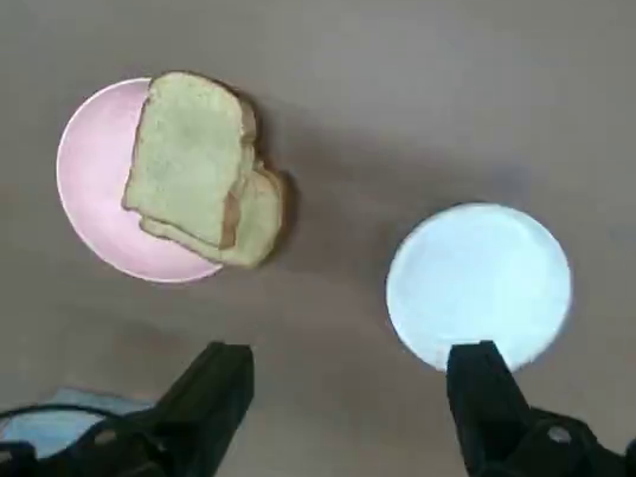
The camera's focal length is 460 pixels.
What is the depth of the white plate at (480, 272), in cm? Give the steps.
Actual size ≈ 18.8 cm
Edges: (386, 287), (570, 287)
Apparent size = 570 - 386 = 184 px
Depth = focal length · actual size / apparent size = 460 · 18.8 / 184 = 47.0 cm
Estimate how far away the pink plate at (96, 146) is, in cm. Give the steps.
Actual size ≈ 18.6 cm
Edges: (89, 98), (159, 281)
Apparent size = √((159 - 89)² + (281 - 98)²) = 196 px
Depth = focal length · actual size / apparent size = 460 · 18.6 / 196 = 43.7 cm
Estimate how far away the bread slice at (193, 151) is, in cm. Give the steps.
Actual size ≈ 14.1 cm
Edges: (176, 226), (211, 80)
Apparent size = √((211 - 176)² + (226 - 80)²) = 150 px
Depth = focal length · actual size / apparent size = 460 · 14.1 / 150 = 43.2 cm
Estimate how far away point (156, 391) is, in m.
0.52
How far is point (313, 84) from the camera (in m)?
0.44
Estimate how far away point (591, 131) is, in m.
0.45
